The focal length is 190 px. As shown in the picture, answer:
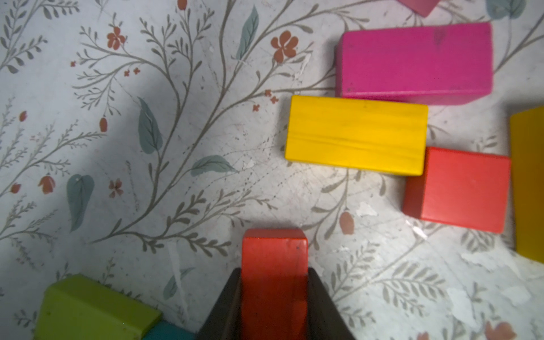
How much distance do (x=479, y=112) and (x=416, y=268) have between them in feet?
0.246

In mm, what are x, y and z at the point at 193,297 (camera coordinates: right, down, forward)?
(-43, 65, 104)

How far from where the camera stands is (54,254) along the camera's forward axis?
11.6 cm

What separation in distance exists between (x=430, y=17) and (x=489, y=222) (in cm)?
9.2

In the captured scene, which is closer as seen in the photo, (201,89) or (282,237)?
(282,237)

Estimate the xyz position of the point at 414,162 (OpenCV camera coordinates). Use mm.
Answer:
(60, -3, 79)

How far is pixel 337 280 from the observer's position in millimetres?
95

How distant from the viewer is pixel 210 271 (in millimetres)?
103

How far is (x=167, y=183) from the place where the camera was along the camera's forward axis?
0.356ft

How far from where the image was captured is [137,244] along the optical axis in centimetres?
10.9

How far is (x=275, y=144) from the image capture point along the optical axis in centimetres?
10.1

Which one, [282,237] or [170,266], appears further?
[170,266]

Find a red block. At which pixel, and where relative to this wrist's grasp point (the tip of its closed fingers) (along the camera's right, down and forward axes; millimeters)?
(274, 259), offset (1, -14, -14)

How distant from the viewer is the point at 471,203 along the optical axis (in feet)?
0.251

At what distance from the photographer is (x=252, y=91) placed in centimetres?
10.4

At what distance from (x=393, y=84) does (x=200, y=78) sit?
0.320 ft

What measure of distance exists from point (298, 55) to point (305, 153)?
5.2 cm
